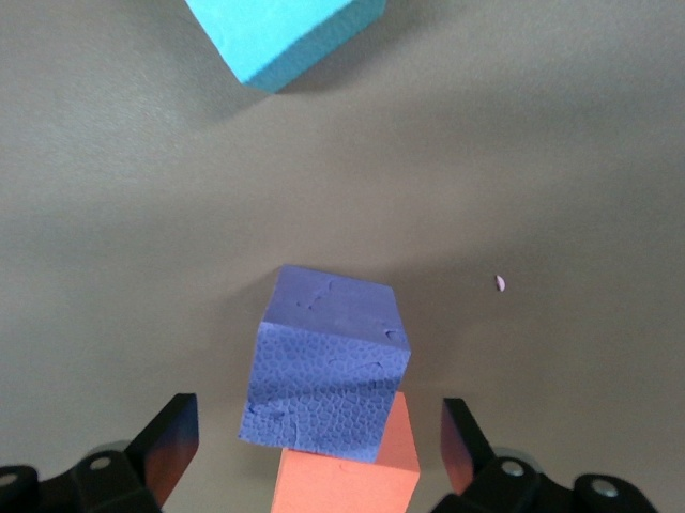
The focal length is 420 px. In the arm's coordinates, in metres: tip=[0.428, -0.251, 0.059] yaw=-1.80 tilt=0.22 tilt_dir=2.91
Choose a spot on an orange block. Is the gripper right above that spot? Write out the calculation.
Orange block: at (348, 477)
Where the gripper would land: (320, 409)
Offset right in the image: about 0.011 m
Offset up in the image: about -0.041 m
Image right, in the arm's axes = (cos(yaw), sin(yaw)) = (cos(-1.80), sin(-1.80)) = (-0.227, -0.974)
Image up, in the arm's axes = (-sin(yaw), cos(yaw)) = (0.974, -0.227)
Move = offset right * image right + offset up * image up = 0.011 * (-0.227, -0.974) + (-0.041) * (0.974, -0.227) = (-0.042, -0.001) m
Target = tip + move = (0.428, -0.251) + (-0.042, -0.001) = (0.386, -0.252) m
Length of the move = sqrt((-0.042)^2 + (-0.001)^2) = 0.042 m
Lined up (within 0.02 m)? 0.042 >= 0.02, so no
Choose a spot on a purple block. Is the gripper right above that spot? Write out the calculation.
Purple block: at (325, 369)
Where the gripper would land: (320, 409)
Offset right in the image: about 0.003 m
Offset up in the image: about 0.019 m
Image right, in the arm's axes = (cos(yaw), sin(yaw)) = (cos(-1.80), sin(-1.80)) = (-0.227, -0.974)
Image up, in the arm's axes = (-sin(yaw), cos(yaw)) = (0.974, -0.227)
Move = offset right * image right + offset up * image up = 0.003 * (-0.227, -0.974) + 0.019 * (0.974, -0.227) = (0.018, -0.007) m
Target = tip + move = (0.428, -0.251) + (0.018, -0.007) = (0.446, -0.258) m
Length of the move = sqrt(0.018^2 + (-0.007)^2) = 0.019 m
Lined up (within 0.02 m)? 0.019 < 0.02, so yes
